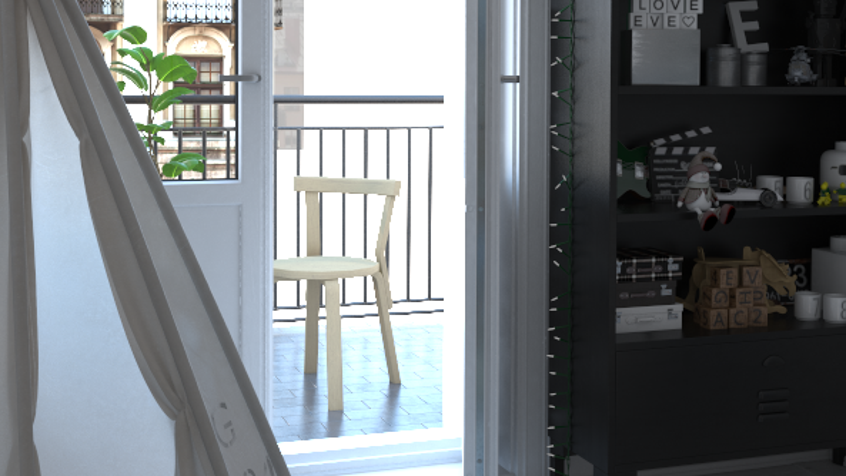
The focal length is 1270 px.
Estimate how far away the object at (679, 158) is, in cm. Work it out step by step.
Endpoints: (676, 132), (676, 203)
Physical span ≈ 18.6 cm
Span in pixels = 203 - 132 = 71 px
Depth = focal length · physical span / span in pixels = 1270 · 18.6 / 71 = 332.7 cm
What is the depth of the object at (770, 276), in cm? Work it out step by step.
Endpoints: (690, 281), (797, 287)
Physical span ≈ 28.2 cm
Span in pixels = √((797 - 690)² + (287 - 281)²) = 107 px
Depth = focal length · physical span / span in pixels = 1270 · 28.2 / 107 = 334.7 cm
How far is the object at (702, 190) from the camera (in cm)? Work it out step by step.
Endpoints: (696, 154), (727, 224)
Physical span ≈ 18.5 cm
Span in pixels = √((727 - 696)² + (224 - 154)²) = 77 px
Depth = focal length · physical span / span in pixels = 1270 · 18.5 / 77 = 305.1 cm
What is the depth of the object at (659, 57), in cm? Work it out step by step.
Endpoints: (631, 56), (700, 56)
Physical span ≈ 17.0 cm
Span in pixels = 700 - 631 = 69 px
Depth = focal length · physical span / span in pixels = 1270 · 17.0 / 69 = 312.9 cm
